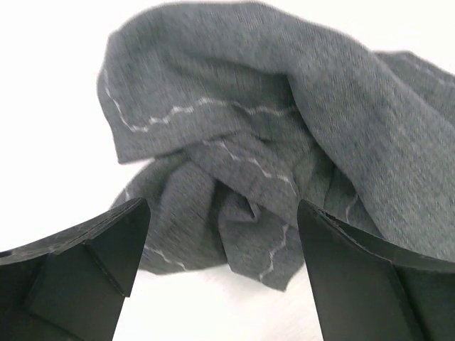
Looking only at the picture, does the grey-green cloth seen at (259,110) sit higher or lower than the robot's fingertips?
higher
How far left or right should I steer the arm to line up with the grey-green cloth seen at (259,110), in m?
0.025 m right
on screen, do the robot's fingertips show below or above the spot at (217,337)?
above
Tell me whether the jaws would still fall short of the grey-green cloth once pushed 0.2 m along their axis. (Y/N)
N
